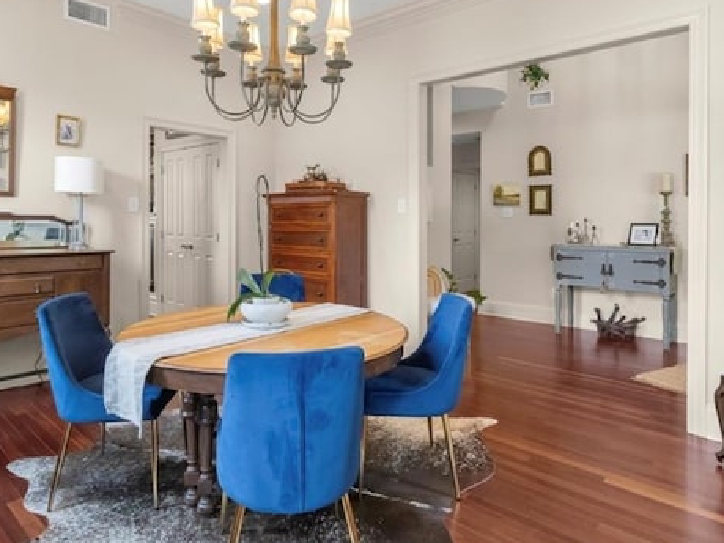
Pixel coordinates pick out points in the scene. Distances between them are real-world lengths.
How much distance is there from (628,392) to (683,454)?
103 cm

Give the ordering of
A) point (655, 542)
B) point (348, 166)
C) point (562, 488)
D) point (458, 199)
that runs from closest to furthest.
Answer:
point (655, 542)
point (562, 488)
point (348, 166)
point (458, 199)

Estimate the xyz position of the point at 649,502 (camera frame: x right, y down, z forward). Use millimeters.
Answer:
(1215, 984, 2377)

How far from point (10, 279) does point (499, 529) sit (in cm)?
309

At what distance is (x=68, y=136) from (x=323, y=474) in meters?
3.54

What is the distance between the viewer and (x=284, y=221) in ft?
15.7

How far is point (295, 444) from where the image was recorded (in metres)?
1.50

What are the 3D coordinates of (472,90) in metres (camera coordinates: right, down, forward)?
(1.27, -2.10, 6.24)

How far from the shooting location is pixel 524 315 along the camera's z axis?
6.78m

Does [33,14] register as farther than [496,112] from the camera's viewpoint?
No

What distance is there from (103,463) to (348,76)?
3.80 metres

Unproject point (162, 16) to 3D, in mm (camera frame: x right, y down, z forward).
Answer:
(-1705, -2180, 4387)

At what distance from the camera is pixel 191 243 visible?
18.9 ft

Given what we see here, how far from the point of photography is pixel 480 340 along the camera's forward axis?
18.1 feet

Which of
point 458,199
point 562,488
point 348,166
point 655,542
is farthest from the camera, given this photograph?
point 458,199

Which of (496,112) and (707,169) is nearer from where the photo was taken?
(707,169)

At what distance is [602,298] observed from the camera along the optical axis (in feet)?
20.2

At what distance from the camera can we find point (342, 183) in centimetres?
477

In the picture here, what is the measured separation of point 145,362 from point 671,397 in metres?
3.52

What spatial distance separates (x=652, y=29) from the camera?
10.7 feet

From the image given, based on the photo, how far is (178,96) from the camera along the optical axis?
462cm

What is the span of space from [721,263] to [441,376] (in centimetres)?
189
